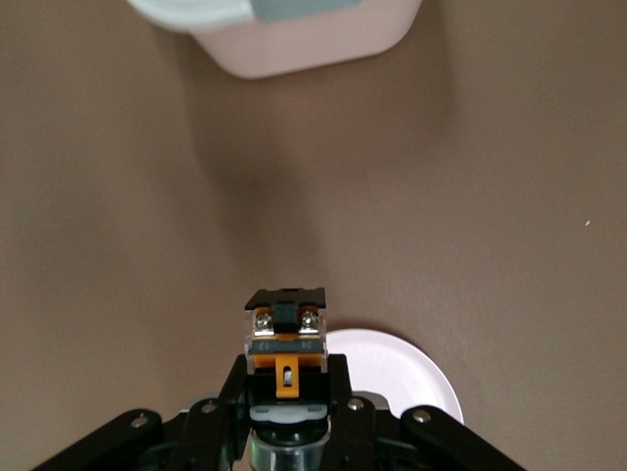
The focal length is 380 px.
What's the spatial distance between the orange switch seen at <284, 335> and the spot at <229, 249> (inches)? A rough figure will do. Digits only.

10

Not the pixel distance, the real one: how far is the spot at <303, 214> from the spot at <217, 95> (inches)? A rough figure will do. Digits only.

6

How much distance separates the camera from the orange switch seen at <284, 335> (inches)? A rough figure will do. Digits only.

5

Is the spot at <462, 127> at less than 7.1 inches from the camera? Reply YES or NO.

NO.

Could you estimate how far the spot at <229, 249> is from the camera (inches)? A rough figure will do. Digits only.

14

Which has more distance from the camera: the spot at <453, 423> or the spot at <303, 214>?

spot at <303, 214>

please estimate depth for the spot at <200, 377>
(Unit: inches) A rough figure will do. Digits only.

14

Tell me which of the spot at <217, 95> and the spot at <269, 440> is more distant from the lens.

spot at <217, 95>

